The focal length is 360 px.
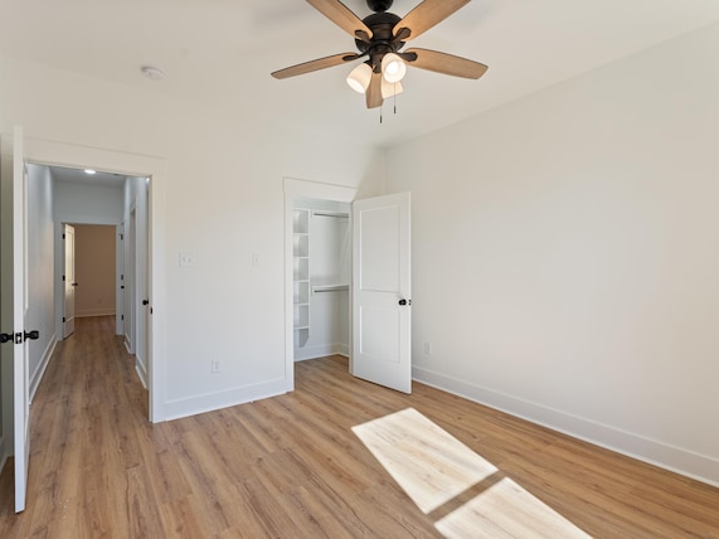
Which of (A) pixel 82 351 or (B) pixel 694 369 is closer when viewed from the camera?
(B) pixel 694 369

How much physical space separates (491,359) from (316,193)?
92.1 inches

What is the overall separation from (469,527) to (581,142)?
260 centimetres

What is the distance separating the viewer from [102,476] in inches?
84.9

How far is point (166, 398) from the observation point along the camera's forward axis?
2.94m

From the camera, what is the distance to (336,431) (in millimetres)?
2799

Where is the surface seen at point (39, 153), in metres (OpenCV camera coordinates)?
(-2.18, -0.80, 2.43)

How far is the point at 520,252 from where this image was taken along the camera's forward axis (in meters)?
3.10

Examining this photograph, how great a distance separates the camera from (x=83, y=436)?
2654 mm

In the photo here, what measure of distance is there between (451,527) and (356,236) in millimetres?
2846

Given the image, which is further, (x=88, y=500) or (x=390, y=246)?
(x=390, y=246)

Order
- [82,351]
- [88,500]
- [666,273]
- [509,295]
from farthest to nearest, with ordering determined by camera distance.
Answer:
[82,351] → [509,295] → [666,273] → [88,500]

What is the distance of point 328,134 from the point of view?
12.5 ft

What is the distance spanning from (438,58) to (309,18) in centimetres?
75

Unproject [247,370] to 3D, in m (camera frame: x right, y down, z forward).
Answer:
(-1.04, 0.94, 3.37)

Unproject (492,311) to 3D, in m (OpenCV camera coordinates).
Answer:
(1.20, 0.38, 3.31)

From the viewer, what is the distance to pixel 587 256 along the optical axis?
2689 millimetres

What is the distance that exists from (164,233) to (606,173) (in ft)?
11.0

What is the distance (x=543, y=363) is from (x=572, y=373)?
0.22m

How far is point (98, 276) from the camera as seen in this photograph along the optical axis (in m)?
8.80

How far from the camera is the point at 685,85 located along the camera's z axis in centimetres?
226

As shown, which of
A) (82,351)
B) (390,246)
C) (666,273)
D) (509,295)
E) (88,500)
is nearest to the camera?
(88,500)

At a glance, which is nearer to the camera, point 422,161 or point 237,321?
point 237,321
